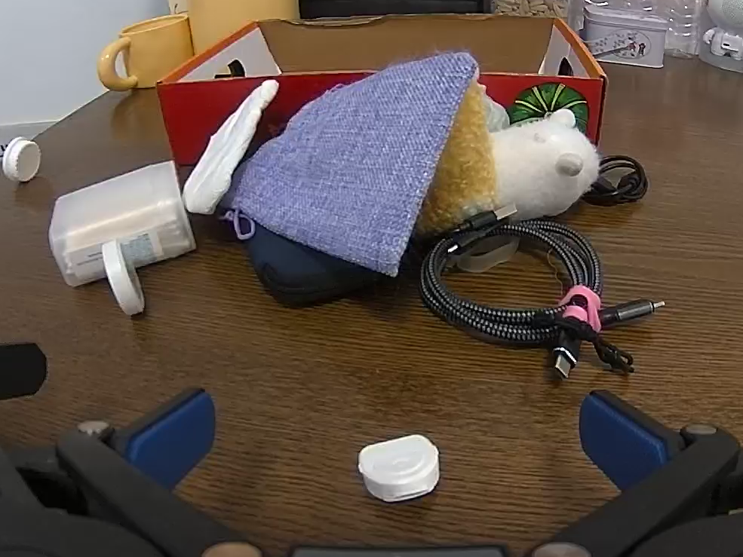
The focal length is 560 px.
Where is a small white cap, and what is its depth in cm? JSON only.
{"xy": [398, 466], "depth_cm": 18.4}
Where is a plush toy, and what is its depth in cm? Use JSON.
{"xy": [535, 170], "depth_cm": 29.0}
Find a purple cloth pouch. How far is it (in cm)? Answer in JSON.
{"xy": [353, 177], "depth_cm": 24.9}
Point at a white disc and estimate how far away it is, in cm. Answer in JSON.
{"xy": [124, 278], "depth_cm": 25.2}
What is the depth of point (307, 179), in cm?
27.7
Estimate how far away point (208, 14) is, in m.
0.601
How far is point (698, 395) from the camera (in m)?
0.216
